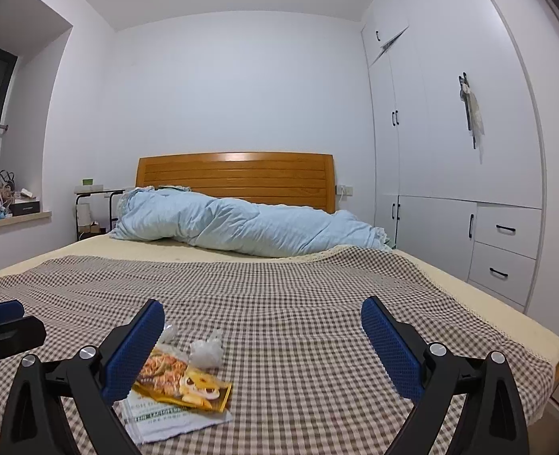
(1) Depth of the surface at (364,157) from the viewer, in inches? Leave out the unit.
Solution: 85.2
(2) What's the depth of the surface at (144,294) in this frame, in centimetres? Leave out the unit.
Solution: 54.7
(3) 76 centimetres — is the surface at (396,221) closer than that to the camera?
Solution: nope
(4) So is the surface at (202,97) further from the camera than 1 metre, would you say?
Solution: yep
